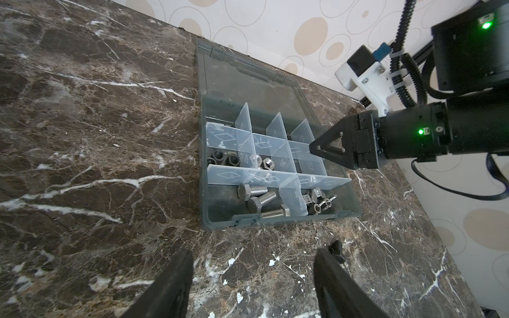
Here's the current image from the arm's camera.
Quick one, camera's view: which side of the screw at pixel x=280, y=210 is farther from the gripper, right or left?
right

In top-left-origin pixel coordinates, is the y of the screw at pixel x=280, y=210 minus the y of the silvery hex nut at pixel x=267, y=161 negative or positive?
positive

